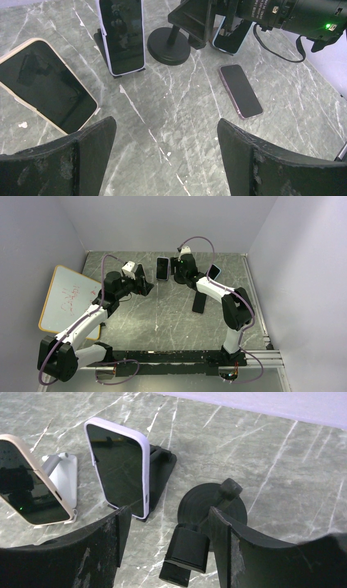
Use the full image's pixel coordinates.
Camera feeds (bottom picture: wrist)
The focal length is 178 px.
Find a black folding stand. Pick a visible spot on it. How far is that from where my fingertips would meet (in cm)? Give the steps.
Where the fingertips would meet: pixel (169, 511), depth ≈ 14.9 cm
Black folding stand: pixel (161, 469), depth ≈ 32.2 cm
Ahead = object depth − fingertip depth = 32.2 − 14.9 = 17.3 cm
Right of the fingertips ≈ -2.1 cm
Down from the fingertips ≈ -5.4 cm
Straight-line distance = √(ahead² + right² + down²) = √(17.3² + (-2.1)² + (-5.4)²) = 18.2 cm
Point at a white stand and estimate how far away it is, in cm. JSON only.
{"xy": [61, 479], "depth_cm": 32.3}
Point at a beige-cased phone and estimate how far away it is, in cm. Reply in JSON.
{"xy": [28, 490], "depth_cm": 24.9}
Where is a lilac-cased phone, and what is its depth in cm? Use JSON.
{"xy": [118, 469], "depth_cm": 21.6}
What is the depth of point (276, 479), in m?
0.309
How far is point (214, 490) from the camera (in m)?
0.294
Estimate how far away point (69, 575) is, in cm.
6.5
